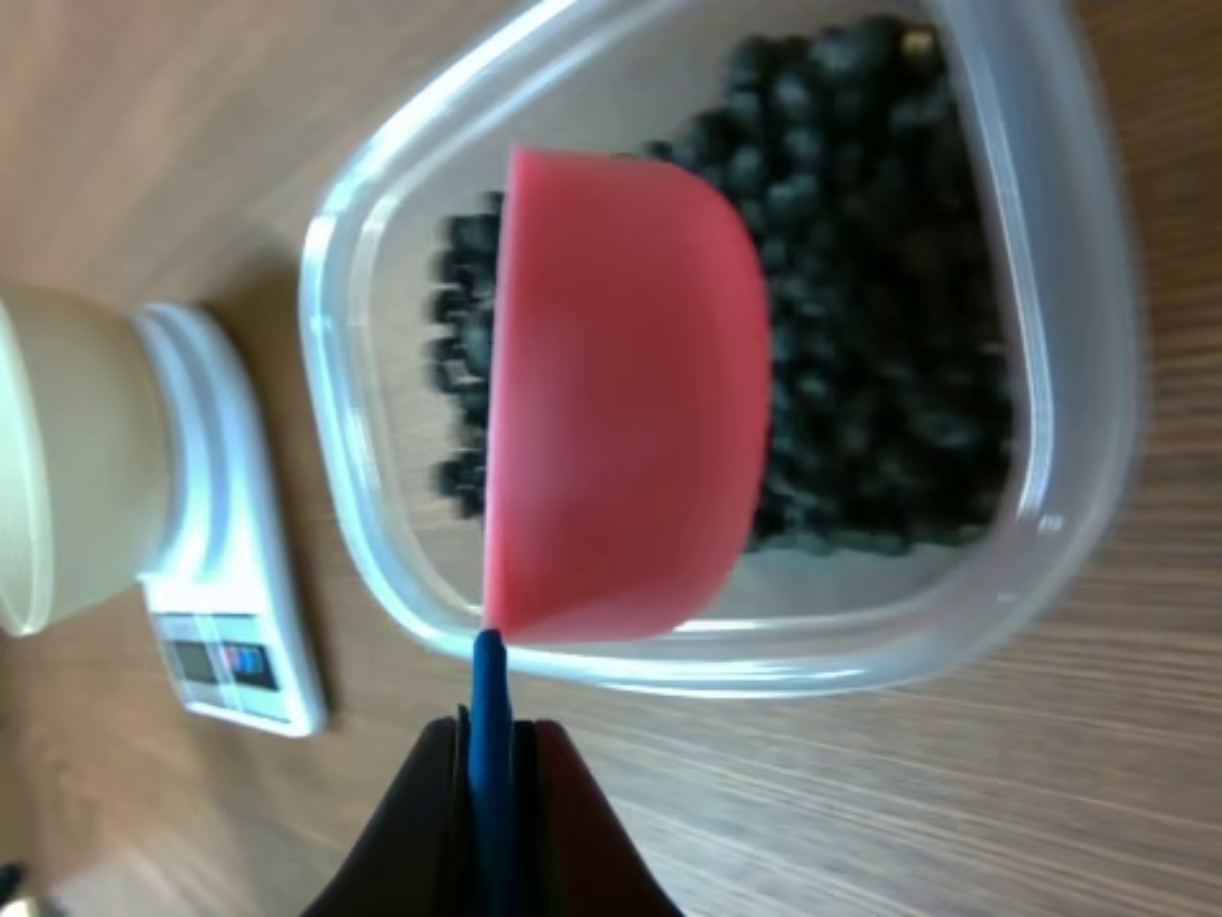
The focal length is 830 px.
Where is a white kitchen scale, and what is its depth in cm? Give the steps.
Pixel: (217, 587)
Edge pixels: (157, 304), (250, 724)
Span in pixels = sqrt((250 - 157)^2 + (724 - 304)^2) = 430 px
Real span ≈ 21.5 cm
Distance from the camera = focal length * real span / span in pixels = 830 * 21.5 / 430 = 41.5 cm
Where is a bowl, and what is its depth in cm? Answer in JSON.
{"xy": [591, 75], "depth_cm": 15.1}
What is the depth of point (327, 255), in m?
0.199
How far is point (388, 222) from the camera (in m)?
0.196
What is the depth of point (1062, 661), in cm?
16.1
